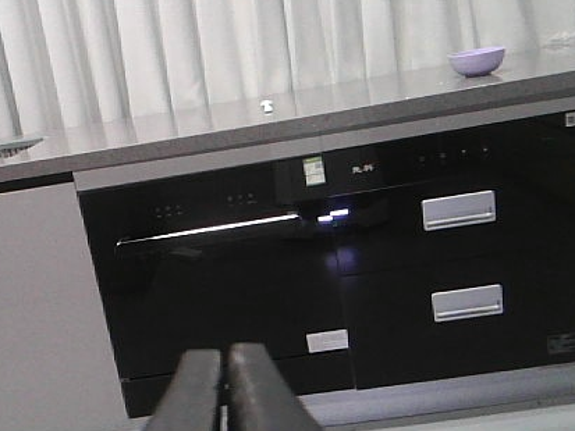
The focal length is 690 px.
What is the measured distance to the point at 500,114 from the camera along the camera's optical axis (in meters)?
1.588

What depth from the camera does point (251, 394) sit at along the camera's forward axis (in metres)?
0.098

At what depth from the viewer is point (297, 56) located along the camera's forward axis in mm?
2124

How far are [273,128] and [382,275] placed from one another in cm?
44.2

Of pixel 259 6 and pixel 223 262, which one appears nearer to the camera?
pixel 223 262

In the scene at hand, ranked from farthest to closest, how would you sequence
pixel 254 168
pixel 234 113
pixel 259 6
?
1. pixel 259 6
2. pixel 234 113
3. pixel 254 168

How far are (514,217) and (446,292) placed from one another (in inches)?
9.17

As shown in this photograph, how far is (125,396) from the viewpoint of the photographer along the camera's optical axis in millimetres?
1727

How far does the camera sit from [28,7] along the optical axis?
2109mm

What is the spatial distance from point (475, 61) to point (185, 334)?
0.952 meters

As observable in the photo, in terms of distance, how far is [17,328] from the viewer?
165.7 centimetres

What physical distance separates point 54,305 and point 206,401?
165.8 cm

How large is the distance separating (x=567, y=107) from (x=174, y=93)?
1.117 meters

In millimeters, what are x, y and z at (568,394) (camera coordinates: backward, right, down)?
(-1789, 688, 442)

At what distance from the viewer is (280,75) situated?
7.093ft

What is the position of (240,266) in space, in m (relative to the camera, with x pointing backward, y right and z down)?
(-1.647, -0.113, 0.122)

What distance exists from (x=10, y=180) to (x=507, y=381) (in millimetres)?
1302

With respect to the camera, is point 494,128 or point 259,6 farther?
point 259,6

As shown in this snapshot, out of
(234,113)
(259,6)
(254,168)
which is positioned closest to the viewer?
(254,168)

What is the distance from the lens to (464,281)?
1691 millimetres

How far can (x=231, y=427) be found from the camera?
10.8 cm

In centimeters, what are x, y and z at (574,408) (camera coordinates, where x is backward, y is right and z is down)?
(-176.2, 69.0, 46.9)

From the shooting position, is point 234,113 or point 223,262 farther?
point 234,113
